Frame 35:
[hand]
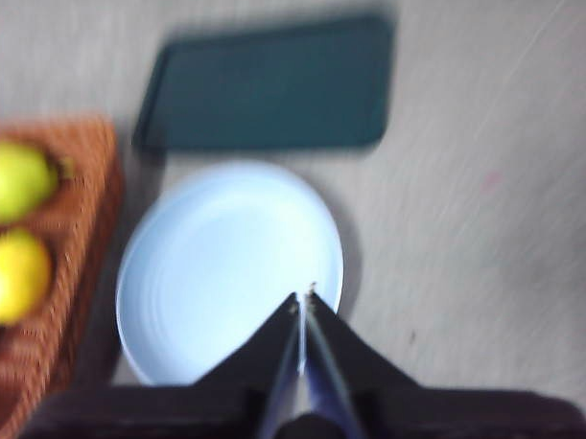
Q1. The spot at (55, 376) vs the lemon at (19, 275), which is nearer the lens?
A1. The spot at (55, 376).

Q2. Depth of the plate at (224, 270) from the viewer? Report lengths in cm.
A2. About 37.5cm.

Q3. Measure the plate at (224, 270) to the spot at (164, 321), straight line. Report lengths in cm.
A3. About 6.5cm.

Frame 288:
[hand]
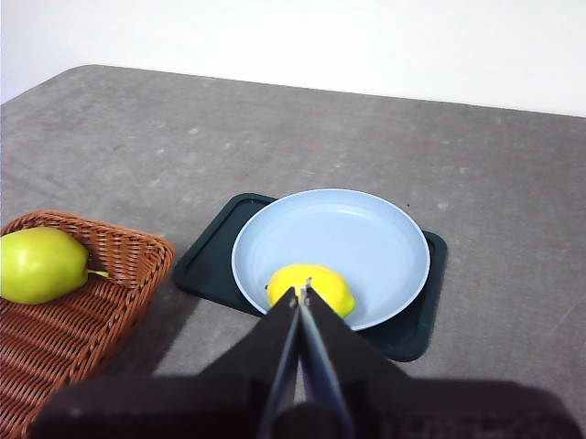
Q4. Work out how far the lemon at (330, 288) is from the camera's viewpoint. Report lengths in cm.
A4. About 34.8cm.

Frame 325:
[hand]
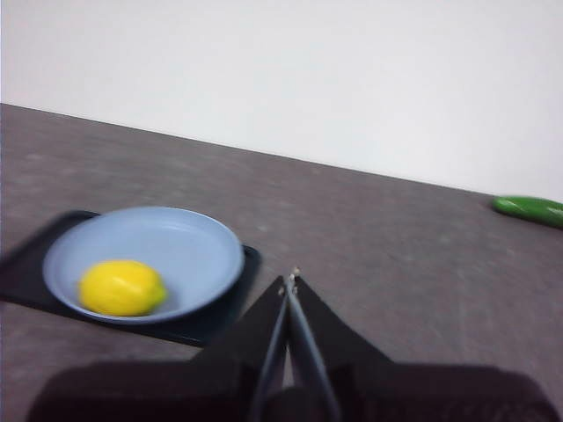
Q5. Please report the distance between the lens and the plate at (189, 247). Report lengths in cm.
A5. About 48.5cm.

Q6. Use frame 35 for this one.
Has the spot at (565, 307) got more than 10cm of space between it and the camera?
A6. Yes.

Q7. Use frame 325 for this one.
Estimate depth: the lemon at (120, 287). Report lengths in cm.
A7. About 35.2cm.

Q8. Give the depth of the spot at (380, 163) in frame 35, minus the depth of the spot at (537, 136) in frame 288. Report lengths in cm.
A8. -25.0cm.

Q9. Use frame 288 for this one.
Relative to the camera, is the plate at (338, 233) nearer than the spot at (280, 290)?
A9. No.

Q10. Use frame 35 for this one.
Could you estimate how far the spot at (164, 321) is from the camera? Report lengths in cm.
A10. About 36.8cm.

